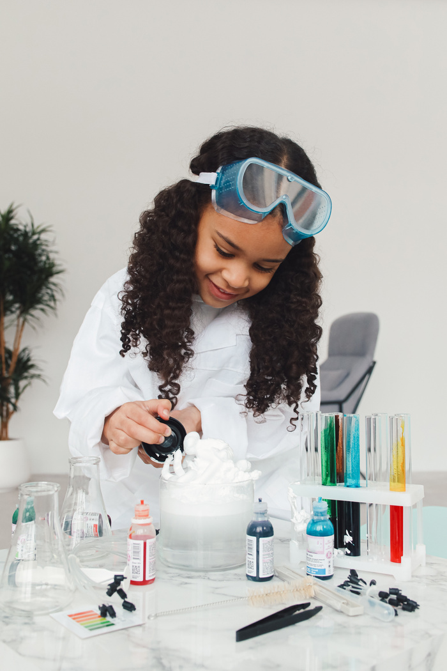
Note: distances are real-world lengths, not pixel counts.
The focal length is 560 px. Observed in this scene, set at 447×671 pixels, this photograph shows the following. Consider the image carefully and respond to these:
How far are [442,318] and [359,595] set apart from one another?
12.7 ft

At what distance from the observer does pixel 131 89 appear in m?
4.26

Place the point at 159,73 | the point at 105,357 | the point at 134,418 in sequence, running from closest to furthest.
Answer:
1. the point at 134,418
2. the point at 105,357
3. the point at 159,73

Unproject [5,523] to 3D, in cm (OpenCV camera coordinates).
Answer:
(-113, 97, 289)

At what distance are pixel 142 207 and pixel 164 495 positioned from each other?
372 centimetres

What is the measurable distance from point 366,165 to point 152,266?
3.50 meters

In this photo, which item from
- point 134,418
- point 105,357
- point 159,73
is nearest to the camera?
point 134,418

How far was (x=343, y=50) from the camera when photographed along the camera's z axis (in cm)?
432

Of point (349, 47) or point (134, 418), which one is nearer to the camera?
point (134, 418)

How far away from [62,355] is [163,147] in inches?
69.7

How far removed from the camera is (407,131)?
14.2 ft

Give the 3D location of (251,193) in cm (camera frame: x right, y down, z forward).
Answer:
(5, -27, 107)

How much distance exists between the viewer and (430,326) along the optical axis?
4277 millimetres

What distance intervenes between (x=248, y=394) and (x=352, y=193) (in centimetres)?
341

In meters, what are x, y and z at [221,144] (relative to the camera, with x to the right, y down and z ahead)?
(0.00, -0.41, 1.22)

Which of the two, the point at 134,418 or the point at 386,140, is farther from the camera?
the point at 386,140

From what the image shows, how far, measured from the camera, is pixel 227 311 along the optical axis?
1411 millimetres

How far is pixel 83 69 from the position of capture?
4.21 m

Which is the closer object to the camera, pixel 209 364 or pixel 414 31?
pixel 209 364

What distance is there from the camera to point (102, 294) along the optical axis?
52.1 inches

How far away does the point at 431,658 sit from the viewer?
62 cm

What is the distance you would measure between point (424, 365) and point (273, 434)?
10.6 feet

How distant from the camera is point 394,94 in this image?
4316 millimetres
